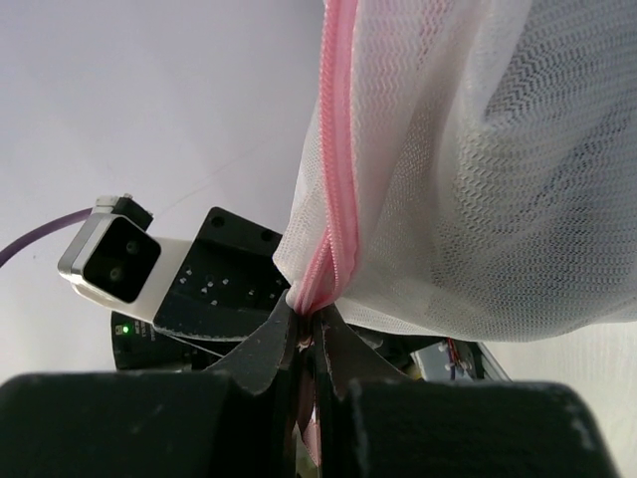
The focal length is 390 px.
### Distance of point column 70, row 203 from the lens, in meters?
The camera is 0.679 m from point column 70, row 203.

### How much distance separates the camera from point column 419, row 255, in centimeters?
The camera is 13.6 cm from point column 419, row 255.

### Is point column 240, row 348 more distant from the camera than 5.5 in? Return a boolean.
False

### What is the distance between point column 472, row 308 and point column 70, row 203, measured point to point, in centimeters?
I'd say 73.5 cm.

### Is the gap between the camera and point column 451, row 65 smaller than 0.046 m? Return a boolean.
False

